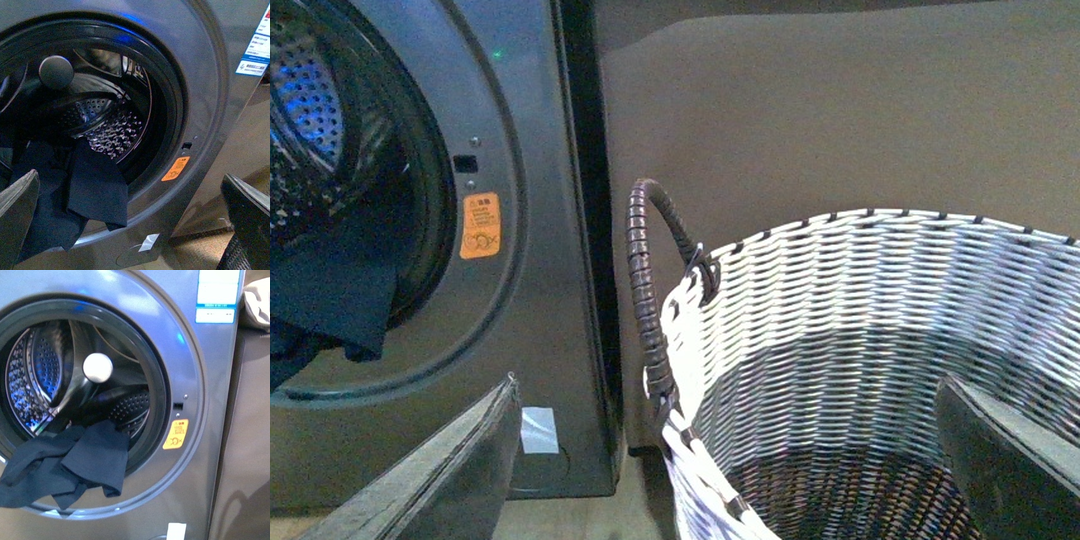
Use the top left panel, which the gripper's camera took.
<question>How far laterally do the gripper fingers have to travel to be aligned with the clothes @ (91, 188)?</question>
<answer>left by 4.1 centimeters</answer>
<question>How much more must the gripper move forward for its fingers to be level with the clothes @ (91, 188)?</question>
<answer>approx. 24.8 centimeters</answer>
